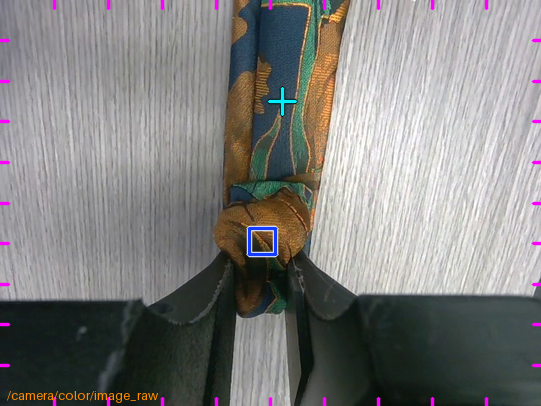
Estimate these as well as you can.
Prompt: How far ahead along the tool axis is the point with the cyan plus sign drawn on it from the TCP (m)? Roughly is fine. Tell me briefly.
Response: Close to 0.03 meters.

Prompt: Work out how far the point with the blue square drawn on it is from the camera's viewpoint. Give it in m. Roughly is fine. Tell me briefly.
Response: Depth: 0.12 meters.

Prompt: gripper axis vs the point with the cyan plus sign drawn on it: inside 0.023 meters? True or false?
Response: False

